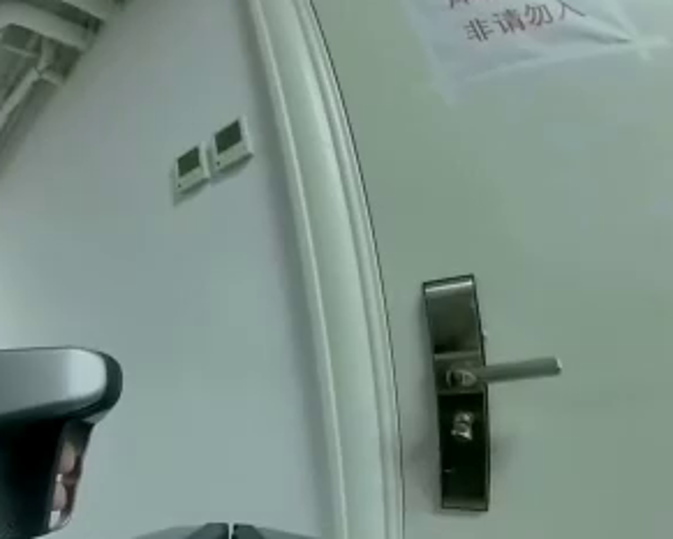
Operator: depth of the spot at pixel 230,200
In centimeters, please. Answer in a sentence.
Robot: Measured from the camera, the spot at pixel 230,200 is 66.2 centimeters away.
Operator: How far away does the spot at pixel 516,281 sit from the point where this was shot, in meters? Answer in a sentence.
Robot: The spot at pixel 516,281 is at a depth of 0.472 meters.
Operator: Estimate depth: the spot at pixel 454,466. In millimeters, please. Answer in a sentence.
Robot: In this image, the depth of the spot at pixel 454,466 is roughly 458 millimeters.
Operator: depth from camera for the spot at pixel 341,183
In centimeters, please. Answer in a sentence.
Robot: In camera coordinates, the spot at pixel 341,183 has a depth of 57.2 centimeters.
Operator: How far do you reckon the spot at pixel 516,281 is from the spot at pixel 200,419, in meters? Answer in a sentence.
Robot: The actual distance between the spot at pixel 516,281 and the spot at pixel 200,419 is close to 0.622 meters.
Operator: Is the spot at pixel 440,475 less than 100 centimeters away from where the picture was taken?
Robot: Yes
